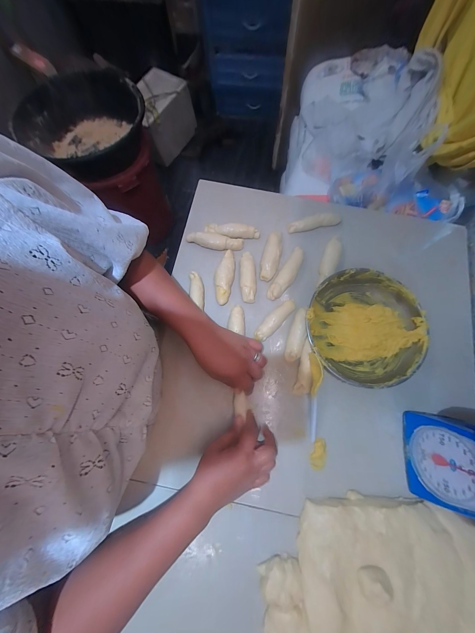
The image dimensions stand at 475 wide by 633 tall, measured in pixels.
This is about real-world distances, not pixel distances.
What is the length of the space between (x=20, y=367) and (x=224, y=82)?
7.475 ft

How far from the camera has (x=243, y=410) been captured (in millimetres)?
365

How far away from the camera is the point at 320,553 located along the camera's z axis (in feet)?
1.038

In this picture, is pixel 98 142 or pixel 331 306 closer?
pixel 331 306

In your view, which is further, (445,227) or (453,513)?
(445,227)

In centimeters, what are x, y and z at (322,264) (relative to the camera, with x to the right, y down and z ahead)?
(16.9, -10.4, 44.0)

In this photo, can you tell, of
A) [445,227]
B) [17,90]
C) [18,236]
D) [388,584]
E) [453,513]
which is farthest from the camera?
[17,90]

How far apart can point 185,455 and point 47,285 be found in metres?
0.326

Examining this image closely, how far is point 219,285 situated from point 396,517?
459 mm

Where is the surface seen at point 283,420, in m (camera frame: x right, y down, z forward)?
(0.079, 0.180, 0.383)

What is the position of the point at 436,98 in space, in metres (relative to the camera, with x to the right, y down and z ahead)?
(0.468, -0.513, 0.520)

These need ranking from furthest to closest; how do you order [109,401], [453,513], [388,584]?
[453,513] → [388,584] → [109,401]

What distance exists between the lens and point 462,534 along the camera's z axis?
32.5 cm

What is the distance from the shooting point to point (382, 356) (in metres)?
0.394

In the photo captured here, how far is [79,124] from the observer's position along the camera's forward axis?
1107 millimetres

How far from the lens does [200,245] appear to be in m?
0.456

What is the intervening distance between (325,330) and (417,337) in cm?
14.9

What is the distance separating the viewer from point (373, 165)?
0.577 metres

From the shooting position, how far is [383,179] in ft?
1.537

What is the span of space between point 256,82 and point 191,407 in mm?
2132

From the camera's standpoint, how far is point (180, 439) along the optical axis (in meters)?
0.385

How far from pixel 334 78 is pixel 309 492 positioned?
1.072 m

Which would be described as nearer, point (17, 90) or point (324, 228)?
point (324, 228)
